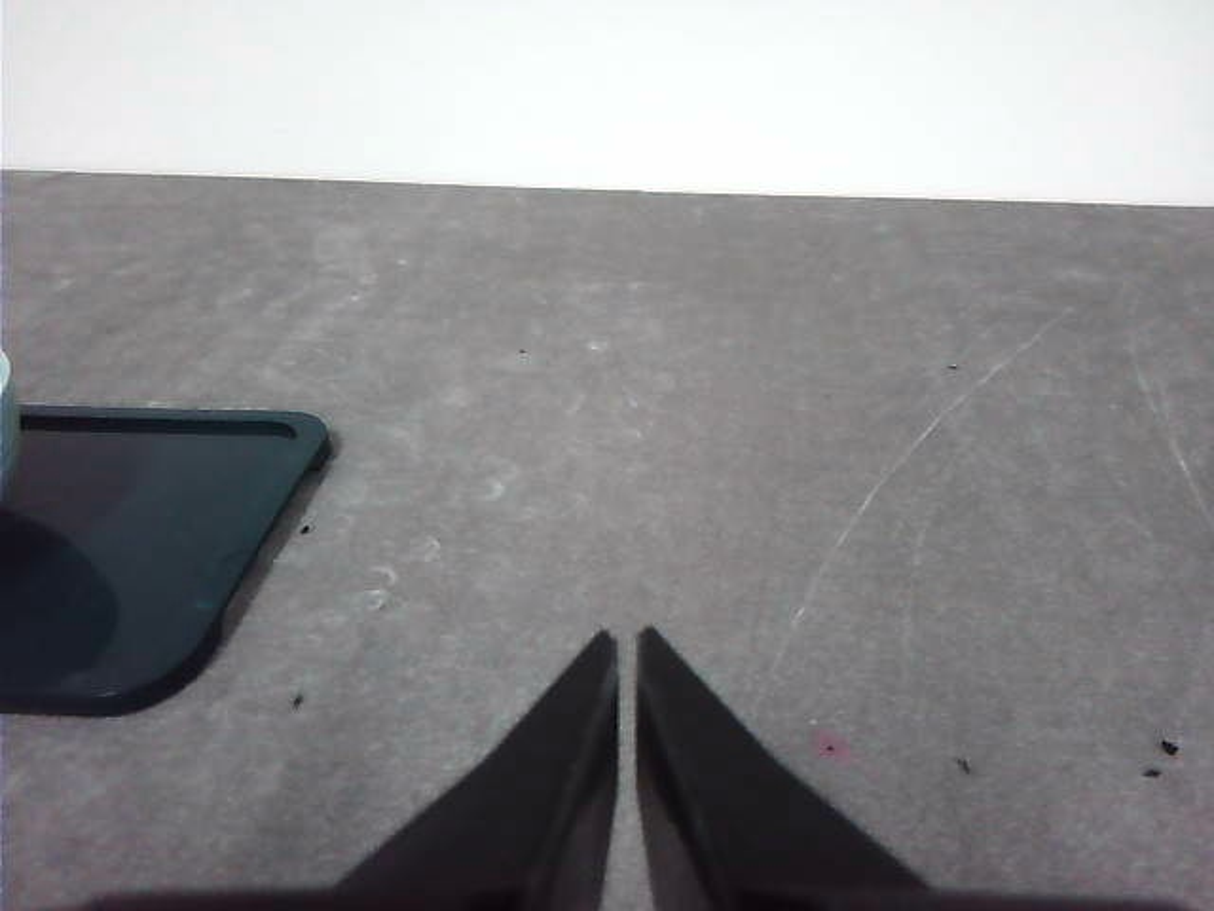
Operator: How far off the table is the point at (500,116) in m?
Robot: 0.053 m
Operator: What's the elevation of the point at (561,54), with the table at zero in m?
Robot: 0.096 m
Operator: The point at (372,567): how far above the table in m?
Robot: 0.000 m
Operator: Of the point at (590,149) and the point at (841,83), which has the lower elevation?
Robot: the point at (590,149)
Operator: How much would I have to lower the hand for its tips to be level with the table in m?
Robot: 0.113 m
